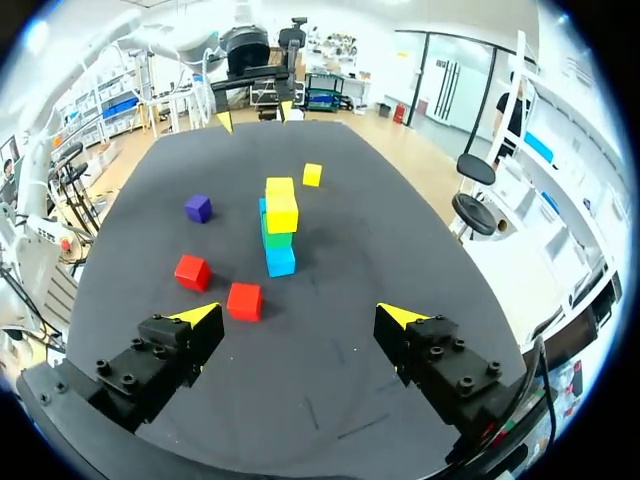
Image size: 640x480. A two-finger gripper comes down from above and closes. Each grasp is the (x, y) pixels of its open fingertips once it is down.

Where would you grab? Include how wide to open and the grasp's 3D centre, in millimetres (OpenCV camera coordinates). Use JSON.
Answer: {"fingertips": [[257, 220], [303, 218]], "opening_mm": 52, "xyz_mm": [-29, -15, 235]}

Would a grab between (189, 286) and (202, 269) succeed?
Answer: No

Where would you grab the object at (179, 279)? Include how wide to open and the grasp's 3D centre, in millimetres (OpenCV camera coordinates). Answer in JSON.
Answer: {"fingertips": [[181, 297], [209, 259]], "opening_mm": 62, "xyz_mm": [-134, 54, 227]}

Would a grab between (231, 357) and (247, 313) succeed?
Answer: No

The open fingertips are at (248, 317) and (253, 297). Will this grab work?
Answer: No

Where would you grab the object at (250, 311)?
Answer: [[224, 303], [271, 308]]

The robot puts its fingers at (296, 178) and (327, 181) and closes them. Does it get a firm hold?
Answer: Yes

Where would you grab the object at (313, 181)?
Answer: [[298, 177], [324, 180]]

